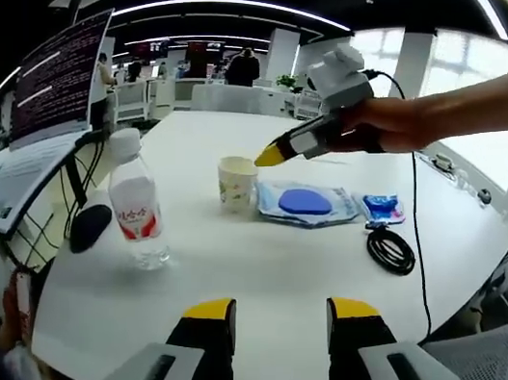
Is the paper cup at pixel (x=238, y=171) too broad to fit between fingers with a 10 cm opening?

no

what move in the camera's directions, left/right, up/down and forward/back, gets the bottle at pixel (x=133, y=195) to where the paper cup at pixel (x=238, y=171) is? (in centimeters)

right: 6.7 cm; up: 5.1 cm; forward: 17.6 cm

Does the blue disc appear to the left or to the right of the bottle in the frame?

right

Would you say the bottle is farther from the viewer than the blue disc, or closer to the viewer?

closer

